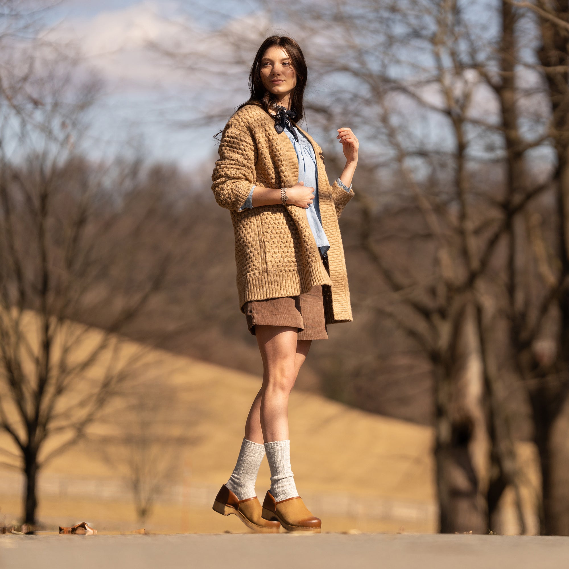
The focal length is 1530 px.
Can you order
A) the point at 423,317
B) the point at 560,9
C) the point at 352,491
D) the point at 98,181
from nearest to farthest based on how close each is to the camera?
the point at 560,9
the point at 98,181
the point at 423,317
the point at 352,491

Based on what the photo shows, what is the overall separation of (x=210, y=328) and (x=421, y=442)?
131 feet

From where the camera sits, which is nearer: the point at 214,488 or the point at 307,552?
the point at 307,552

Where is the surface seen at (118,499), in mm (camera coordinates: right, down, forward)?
(-4548, 5891, 41937)

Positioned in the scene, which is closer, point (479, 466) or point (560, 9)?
point (560, 9)

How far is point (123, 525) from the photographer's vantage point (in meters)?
21.2

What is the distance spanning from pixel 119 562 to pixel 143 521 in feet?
92.8

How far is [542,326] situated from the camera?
22.8m

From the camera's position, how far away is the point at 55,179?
1848 centimetres

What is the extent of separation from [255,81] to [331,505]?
39.0 m

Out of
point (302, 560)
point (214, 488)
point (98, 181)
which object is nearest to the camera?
point (302, 560)

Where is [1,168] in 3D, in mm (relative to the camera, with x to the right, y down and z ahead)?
(-3298, -1351, 17812)

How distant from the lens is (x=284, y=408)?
6.61 metres

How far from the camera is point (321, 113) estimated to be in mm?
20187

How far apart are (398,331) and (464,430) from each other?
2.64 meters

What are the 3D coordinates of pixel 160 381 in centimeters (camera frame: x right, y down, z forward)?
(-204, 161, 2520)

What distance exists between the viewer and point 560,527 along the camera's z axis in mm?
19172

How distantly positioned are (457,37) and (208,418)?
3170 centimetres

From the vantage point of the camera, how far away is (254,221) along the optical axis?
667 centimetres

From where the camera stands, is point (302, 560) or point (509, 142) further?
point (509, 142)

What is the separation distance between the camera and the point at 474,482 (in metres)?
22.8

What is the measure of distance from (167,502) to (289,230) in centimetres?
3789

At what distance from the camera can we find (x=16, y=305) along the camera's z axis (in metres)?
18.9
